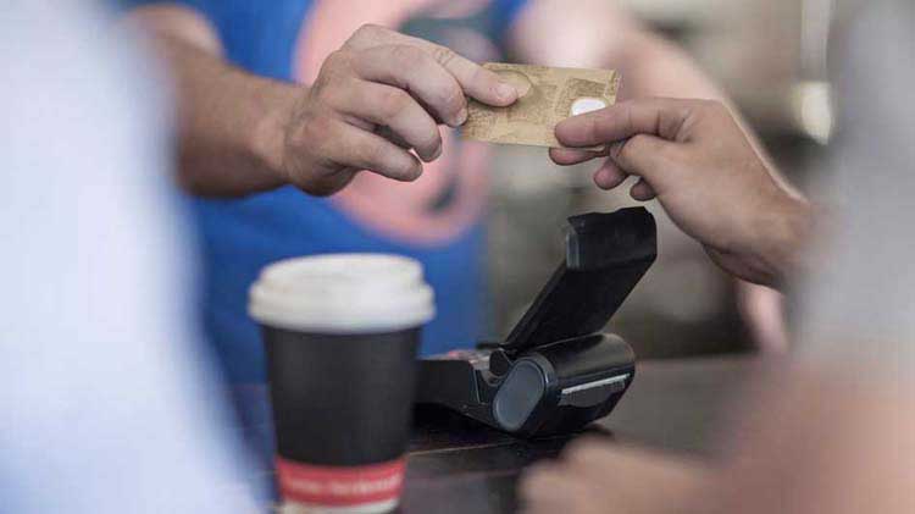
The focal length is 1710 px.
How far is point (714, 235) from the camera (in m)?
1.01
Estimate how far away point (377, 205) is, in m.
1.32
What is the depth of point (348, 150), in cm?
103.4
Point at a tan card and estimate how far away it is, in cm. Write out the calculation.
Location: (539, 103)
Opposite edges: (462, 127), (619, 77)
Span in pixels = √((619 - 462)² + (127 - 77)²) = 165 px
True span ≈ 9.4 cm
Depth = focal length × true span / span in pixels = 1710 × 9.4 / 165 = 97.4 cm
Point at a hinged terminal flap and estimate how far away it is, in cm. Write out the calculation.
Location: (589, 277)
Opposite edges: (515, 354), (648, 213)
Span in pixels = √((648 - 515)² + (354 - 213)²) = 194 px
True span ≈ 10.1 cm
Depth = focal length × true span / span in pixels = 1710 × 10.1 / 194 = 89.0 cm
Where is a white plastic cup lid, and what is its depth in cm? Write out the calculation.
Location: (343, 293)
Opposite edges: (250, 296), (431, 293)
Span in pixels = √((431 - 250)² + (296 - 293)²) = 181 px
True span ≈ 7.5 cm
Depth = focal length × true span / span in pixels = 1710 × 7.5 / 181 = 70.9 cm
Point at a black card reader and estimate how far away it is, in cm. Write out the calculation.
Location: (556, 340)
Opposite edges: (483, 420), (654, 222)
Span in pixels = √((654 - 483)² + (420 - 222)²) = 262 px
True span ≈ 13.7 cm
Depth = focal length × true span / span in pixels = 1710 × 13.7 / 262 = 89.4 cm
